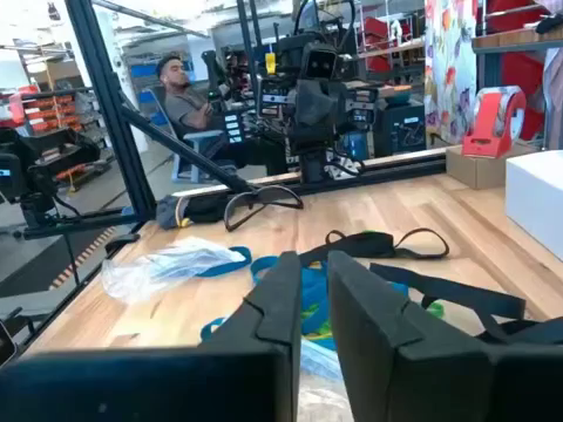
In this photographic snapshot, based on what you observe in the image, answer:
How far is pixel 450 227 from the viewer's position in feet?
1.695

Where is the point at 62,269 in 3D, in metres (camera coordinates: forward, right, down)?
(2.617, -1.510, 0.400)

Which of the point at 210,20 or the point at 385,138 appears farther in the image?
the point at 210,20

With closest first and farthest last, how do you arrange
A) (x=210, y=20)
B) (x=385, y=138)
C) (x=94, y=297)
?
(x=94, y=297)
(x=385, y=138)
(x=210, y=20)

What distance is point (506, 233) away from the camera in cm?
47.3

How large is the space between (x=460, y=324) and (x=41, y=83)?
5.008m

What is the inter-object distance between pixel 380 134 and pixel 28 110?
3.630 meters

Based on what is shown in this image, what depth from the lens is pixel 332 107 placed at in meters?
0.539

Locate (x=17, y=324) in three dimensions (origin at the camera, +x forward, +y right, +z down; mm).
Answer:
(430, -301, 129)

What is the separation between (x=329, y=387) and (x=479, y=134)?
494 millimetres

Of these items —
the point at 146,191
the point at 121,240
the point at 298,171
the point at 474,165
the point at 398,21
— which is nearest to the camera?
the point at 474,165

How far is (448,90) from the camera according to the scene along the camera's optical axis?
3.005 meters

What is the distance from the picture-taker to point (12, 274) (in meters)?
2.690

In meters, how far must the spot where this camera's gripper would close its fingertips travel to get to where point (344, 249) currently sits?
0.376

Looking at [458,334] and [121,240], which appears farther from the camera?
[121,240]

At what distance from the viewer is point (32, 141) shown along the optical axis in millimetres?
717

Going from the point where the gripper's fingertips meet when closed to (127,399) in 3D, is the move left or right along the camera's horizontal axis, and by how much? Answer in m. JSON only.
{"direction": "left", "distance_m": 0.025}

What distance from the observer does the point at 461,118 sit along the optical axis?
2868 mm

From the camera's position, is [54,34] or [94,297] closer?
[94,297]

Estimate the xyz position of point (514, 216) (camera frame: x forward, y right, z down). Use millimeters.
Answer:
(497, 304, 7)

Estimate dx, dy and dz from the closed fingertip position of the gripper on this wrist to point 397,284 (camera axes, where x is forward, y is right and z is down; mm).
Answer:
(262, 102, 53)

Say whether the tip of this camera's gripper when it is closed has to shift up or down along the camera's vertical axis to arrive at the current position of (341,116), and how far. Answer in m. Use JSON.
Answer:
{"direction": "up", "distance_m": 0.164}

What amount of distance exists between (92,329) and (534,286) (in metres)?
0.475

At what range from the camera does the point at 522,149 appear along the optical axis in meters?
0.605

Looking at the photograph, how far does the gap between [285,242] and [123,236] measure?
32.7 centimetres

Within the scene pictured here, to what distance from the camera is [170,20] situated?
165.25 inches

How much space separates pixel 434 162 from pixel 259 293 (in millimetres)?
733
